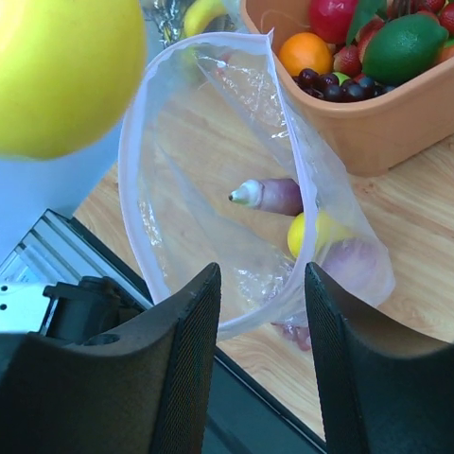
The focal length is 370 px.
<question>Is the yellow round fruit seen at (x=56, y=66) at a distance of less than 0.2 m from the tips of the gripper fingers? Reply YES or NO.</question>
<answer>YES</answer>
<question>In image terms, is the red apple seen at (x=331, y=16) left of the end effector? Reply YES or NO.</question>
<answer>NO</answer>
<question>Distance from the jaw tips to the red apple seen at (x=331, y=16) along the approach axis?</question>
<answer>The approach depth from the fingertips to the red apple seen at (x=331, y=16) is about 419 mm.</answer>
